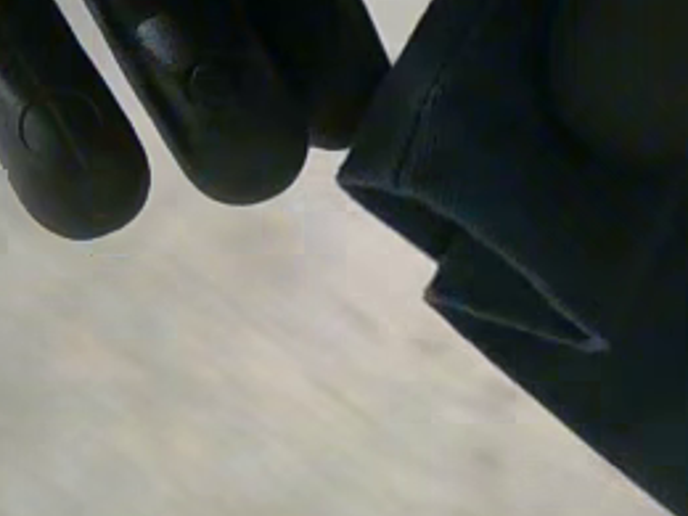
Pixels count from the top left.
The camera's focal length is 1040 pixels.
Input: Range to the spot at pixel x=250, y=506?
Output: 65.2 cm
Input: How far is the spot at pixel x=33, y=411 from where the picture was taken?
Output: 76.3 cm
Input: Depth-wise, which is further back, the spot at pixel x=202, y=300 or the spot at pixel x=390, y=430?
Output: the spot at pixel x=202, y=300
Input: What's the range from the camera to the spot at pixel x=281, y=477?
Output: 65.1 cm
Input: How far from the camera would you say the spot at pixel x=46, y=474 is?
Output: 73.2 cm
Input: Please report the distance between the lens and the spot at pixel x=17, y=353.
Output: 79.4 cm
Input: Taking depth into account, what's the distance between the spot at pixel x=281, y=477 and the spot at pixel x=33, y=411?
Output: 22.0 cm
